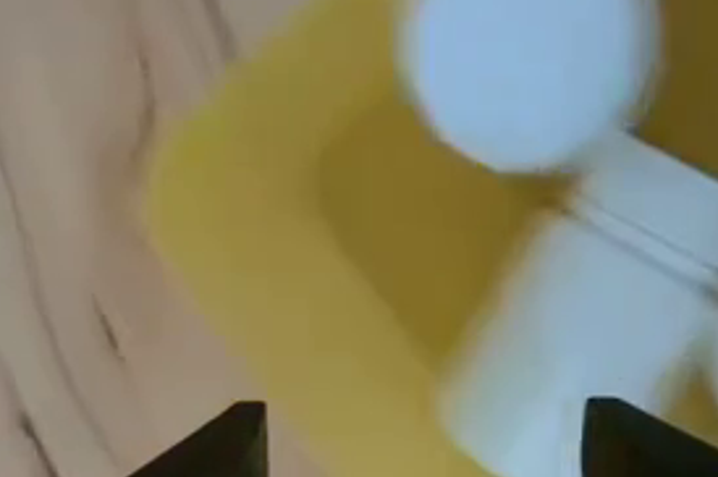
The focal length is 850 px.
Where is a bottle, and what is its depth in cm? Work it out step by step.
Position in the image: (593, 331)
Edges: (515, 271), (684, 376)
Apparent size = √((684 − 515)² + (376 − 271)²) = 199 px
Real size ≈ 3.8 cm
Depth = focal length × real size ÷ apparent size = 850 × 3.8 ÷ 199 = 16.2 cm
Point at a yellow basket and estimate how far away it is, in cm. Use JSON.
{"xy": [336, 234], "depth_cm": 21.0}
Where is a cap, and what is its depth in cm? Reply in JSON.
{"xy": [528, 51], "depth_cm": 12.4}
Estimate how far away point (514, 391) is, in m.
0.167
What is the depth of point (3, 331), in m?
0.237
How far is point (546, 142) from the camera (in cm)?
12.5
